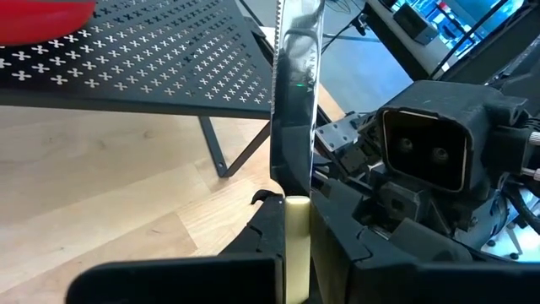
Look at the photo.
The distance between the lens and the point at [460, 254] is one hundred twelve millimetres.
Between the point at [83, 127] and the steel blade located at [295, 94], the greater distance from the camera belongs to the point at [83, 127].
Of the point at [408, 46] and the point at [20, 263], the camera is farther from the point at [408, 46].
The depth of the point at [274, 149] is ninety-seven millimetres.
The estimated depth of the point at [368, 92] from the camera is two thousand nine hundred twenty-nine millimetres.
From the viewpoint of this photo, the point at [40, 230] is two hundred twenty-four millimetres away.
